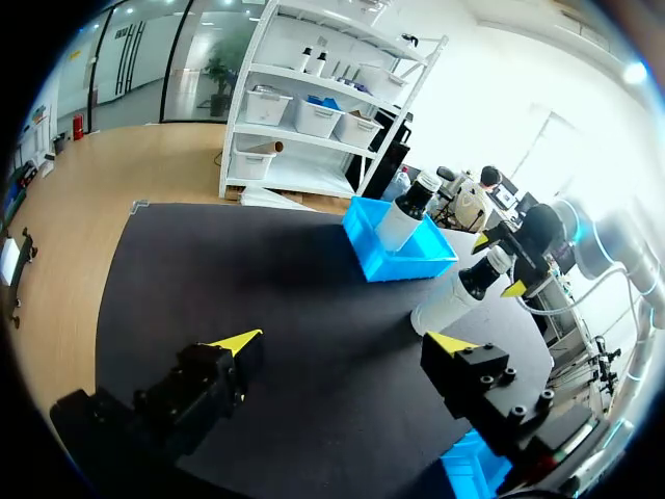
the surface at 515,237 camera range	0.289 m
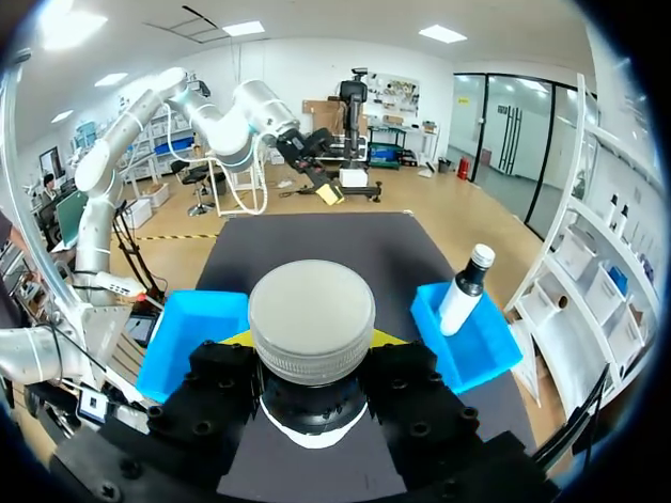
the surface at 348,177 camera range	2.542 m
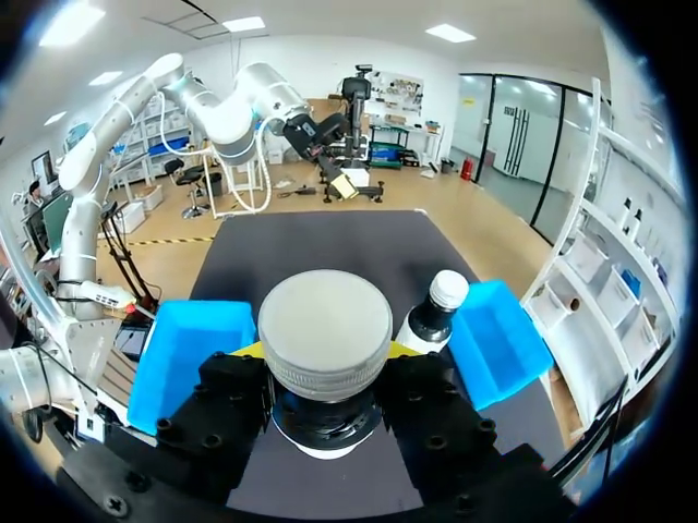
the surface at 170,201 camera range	2.462 m
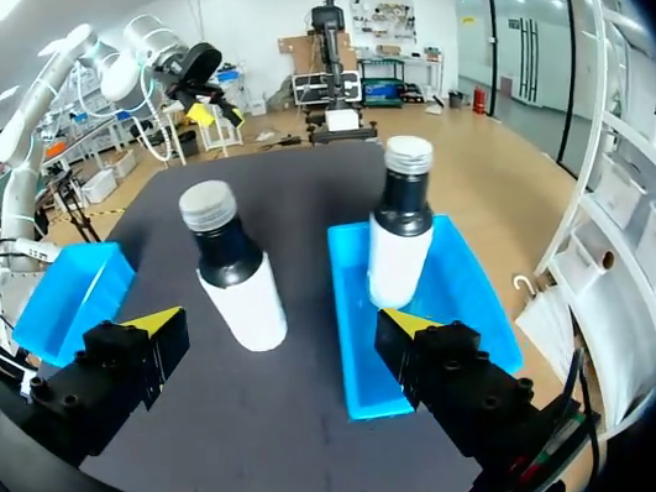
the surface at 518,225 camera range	1.511 m
